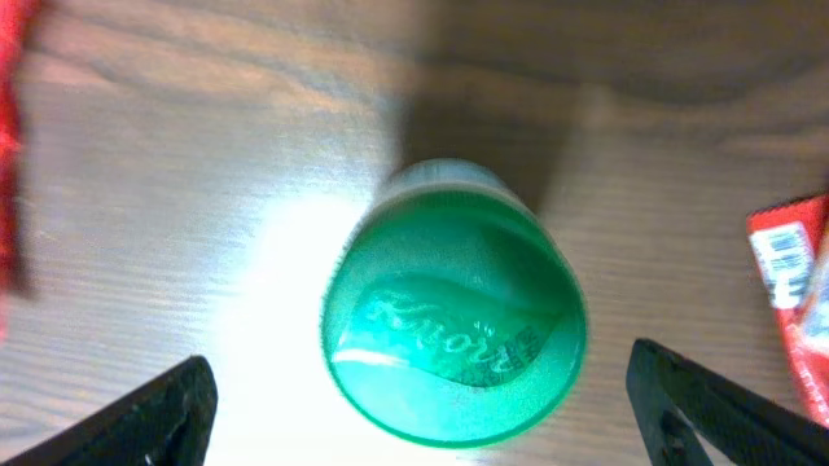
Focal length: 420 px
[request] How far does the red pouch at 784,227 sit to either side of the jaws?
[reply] right: 150 millimeters
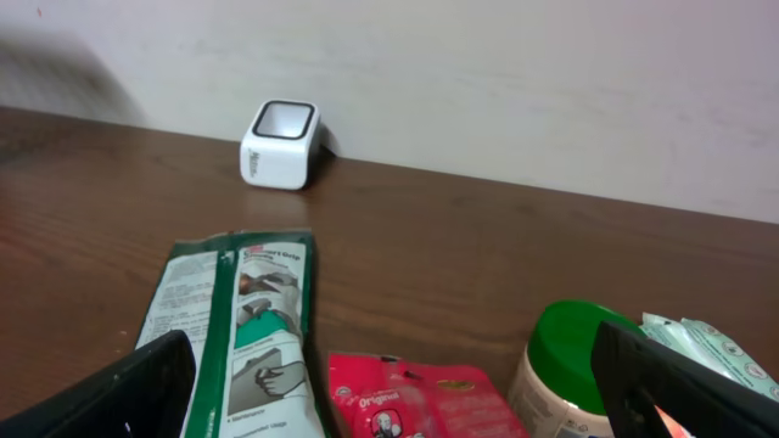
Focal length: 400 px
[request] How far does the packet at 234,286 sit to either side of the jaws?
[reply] left: 123 millimeters
